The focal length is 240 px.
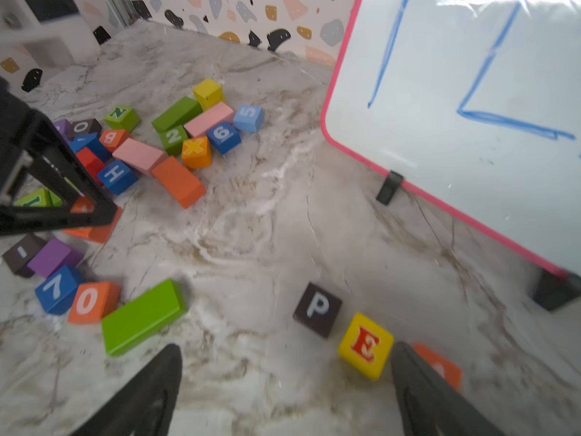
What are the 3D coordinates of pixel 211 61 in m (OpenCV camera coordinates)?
(-0.131, -0.241, 0.400)

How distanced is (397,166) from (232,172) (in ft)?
0.572

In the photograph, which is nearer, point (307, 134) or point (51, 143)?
point (51, 143)

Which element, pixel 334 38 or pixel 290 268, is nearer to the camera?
pixel 290 268

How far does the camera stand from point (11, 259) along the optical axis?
0.753ft

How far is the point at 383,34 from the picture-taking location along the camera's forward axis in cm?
20.3

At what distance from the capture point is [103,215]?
0.168m

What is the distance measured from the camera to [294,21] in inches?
14.92

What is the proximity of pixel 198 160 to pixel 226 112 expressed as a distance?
0.073 meters

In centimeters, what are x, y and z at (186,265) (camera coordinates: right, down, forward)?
(-9.8, 4.1, 22.9)

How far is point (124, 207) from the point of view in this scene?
0.877 ft

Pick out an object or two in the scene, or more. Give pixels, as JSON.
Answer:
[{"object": "block", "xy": [441, 368]}]

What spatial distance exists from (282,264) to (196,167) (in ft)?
0.500

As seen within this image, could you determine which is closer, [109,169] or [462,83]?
[462,83]

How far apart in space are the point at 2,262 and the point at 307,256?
0.312 metres

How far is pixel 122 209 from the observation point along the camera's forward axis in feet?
0.872

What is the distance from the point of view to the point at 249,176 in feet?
0.905

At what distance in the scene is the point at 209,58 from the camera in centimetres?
40.4
